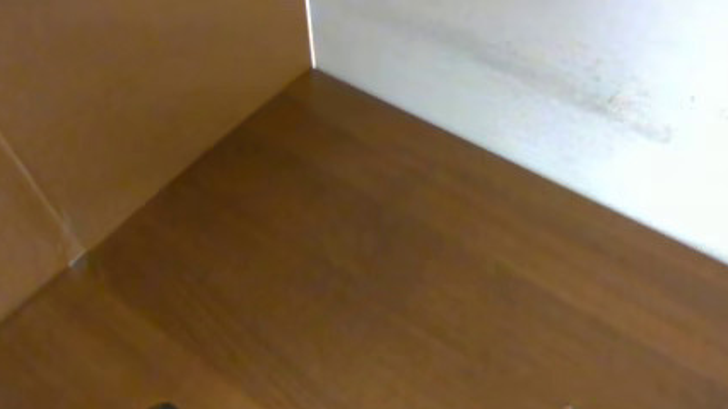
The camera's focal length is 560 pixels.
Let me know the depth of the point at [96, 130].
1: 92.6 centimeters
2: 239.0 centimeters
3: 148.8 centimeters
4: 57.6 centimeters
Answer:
4
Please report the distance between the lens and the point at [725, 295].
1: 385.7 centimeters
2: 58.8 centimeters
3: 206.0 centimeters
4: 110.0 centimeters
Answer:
2
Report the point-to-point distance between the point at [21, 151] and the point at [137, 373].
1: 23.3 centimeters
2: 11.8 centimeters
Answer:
1
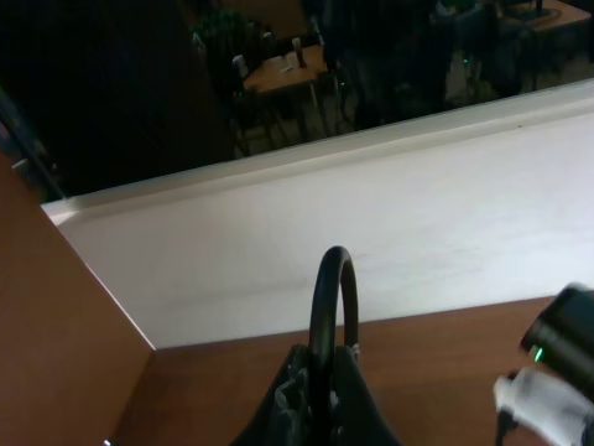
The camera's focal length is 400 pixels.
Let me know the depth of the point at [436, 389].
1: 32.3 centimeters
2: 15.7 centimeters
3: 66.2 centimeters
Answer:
3
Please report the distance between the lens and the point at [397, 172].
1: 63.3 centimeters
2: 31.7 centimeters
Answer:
1
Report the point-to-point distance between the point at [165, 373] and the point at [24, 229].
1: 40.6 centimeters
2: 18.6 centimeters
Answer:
1
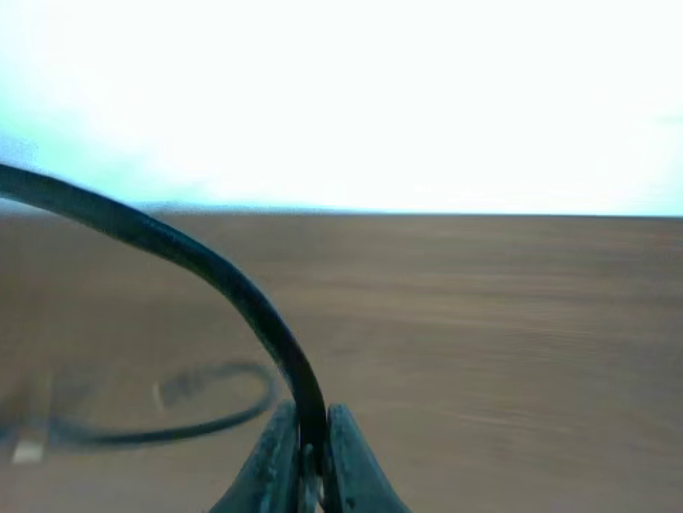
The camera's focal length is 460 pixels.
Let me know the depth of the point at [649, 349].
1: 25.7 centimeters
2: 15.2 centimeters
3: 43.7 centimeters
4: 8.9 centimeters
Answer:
3
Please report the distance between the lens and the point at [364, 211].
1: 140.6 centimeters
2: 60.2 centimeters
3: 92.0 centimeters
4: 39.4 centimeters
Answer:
2
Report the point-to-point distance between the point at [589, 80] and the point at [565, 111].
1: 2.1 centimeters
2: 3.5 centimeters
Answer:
2
